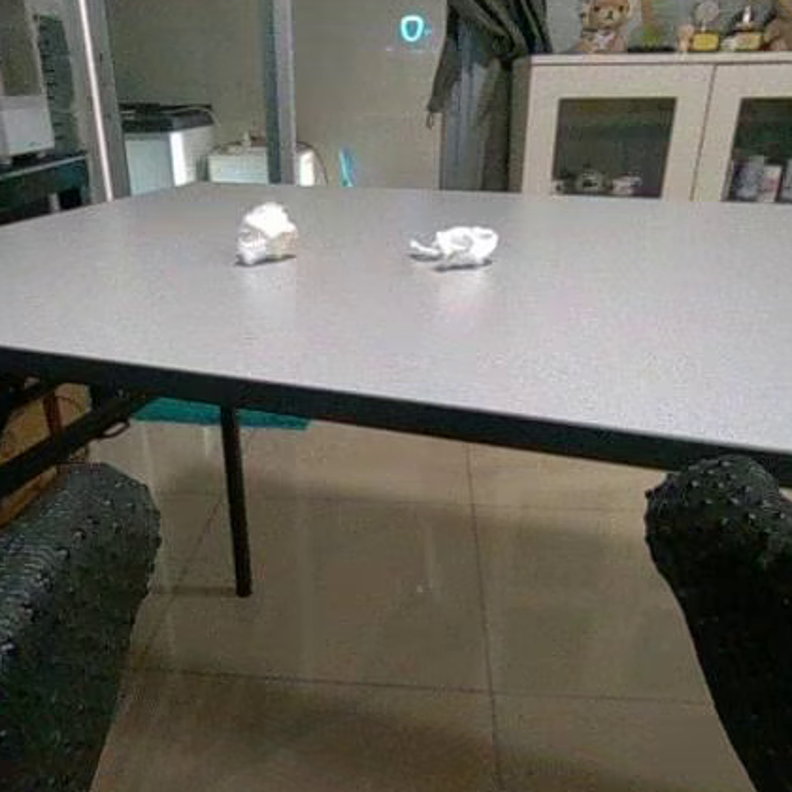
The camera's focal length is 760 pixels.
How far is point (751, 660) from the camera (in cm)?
8.1
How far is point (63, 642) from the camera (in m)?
0.07
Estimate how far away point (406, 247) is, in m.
0.67
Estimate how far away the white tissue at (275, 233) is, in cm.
61.8
